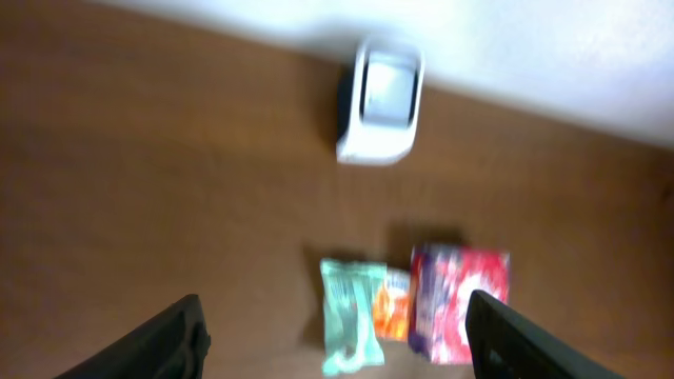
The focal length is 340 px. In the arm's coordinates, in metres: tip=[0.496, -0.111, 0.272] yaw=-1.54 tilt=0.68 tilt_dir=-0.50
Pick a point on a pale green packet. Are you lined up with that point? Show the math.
Pale green packet: at (352, 279)
Where the gripper would land if it went straight down: (233, 250)
Error right in the picture ≈ 0.126 m
Error up in the picture ≈ -0.031 m
Picture right, in the arm's axes = (cos(yaw), sin(yaw)) = (cos(-1.54), sin(-1.54)) = (0.031, -1.000)
Picture up, in the arm's axes = (-sin(yaw), cos(yaw)) = (1.000, 0.031)
Move = error right × picture right + error up × picture up = 0.126 × (0.031, -1.000) + (-0.031) × (1.000, 0.031) = (-0.027, -0.127) m
New position = tip + move = (0.496, -0.111) + (-0.027, -0.127) = (0.469, -0.238) m
Length of the move = √((-0.027)² + (-0.127)²) = 0.130 m
Lined up (within 0.02 m)? 0.130 ≥ 0.02, so no
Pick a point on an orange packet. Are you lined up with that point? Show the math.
Orange packet: at (392, 299)
Where the gripper would land if it went straight down: (233, 250)
Error right in the picture ≈ 0.171 m
Error up in the picture ≈ -0.054 m
Picture right, in the arm's axes = (cos(yaw), sin(yaw)) = (cos(-1.54), sin(-1.54)) = (0.031, -1.000)
Picture up, in the arm's axes = (-sin(yaw), cos(yaw)) = (1.000, 0.031)
Move = error right × picture right + error up × picture up = 0.171 × (0.031, -1.000) + (-0.054) × (1.000, 0.031) = (-0.049, -0.173) m
New position = tip + move = (0.496, -0.111) + (-0.049, -0.173) = (0.447, -0.284) m
Length of the move = √((-0.049)² + (-0.173)²) = 0.180 m
Lined up (within 0.02 m)? 0.180 ≥ 0.02, so no
